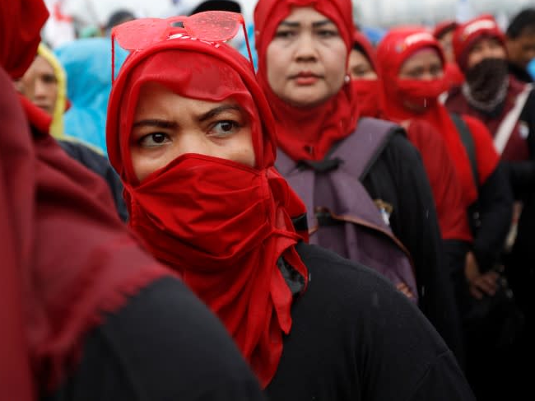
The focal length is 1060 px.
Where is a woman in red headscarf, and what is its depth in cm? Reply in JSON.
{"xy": [255, 230], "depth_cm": 135.6}
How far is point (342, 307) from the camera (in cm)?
131.1
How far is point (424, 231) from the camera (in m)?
1.81
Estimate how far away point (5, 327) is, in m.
0.91
